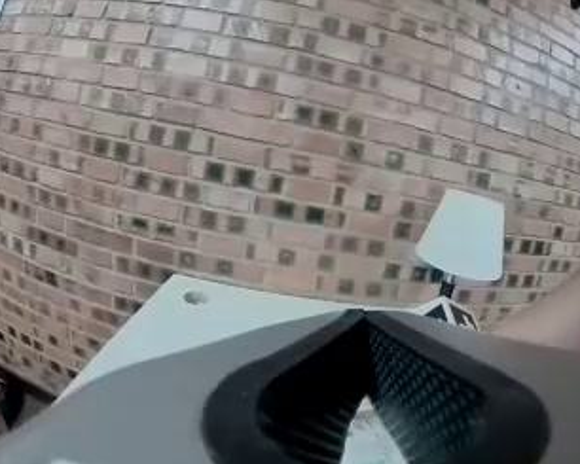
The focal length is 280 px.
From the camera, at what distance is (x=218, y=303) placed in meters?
0.677

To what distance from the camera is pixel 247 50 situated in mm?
607

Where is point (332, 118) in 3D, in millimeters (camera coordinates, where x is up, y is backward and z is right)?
(270, -640, 96)

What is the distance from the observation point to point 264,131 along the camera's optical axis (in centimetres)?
65.7

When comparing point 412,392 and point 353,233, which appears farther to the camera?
point 353,233

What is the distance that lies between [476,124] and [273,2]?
62.3 centimetres

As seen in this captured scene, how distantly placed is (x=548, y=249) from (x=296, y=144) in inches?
34.22

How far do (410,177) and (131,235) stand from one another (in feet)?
2.421

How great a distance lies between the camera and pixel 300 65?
0.610 meters

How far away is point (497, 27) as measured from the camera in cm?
53.4

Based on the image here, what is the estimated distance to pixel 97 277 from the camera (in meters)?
0.789

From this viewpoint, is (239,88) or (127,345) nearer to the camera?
(127,345)

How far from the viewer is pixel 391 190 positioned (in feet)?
2.224

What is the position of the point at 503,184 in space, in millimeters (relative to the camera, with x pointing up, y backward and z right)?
(117, -657, 598)

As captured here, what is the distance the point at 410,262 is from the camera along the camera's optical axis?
0.728 m

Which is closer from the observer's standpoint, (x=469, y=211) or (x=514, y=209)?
(x=469, y=211)

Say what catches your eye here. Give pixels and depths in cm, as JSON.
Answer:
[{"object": "lamp", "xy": [463, 233], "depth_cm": 54.6}]

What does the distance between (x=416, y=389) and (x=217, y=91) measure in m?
0.708
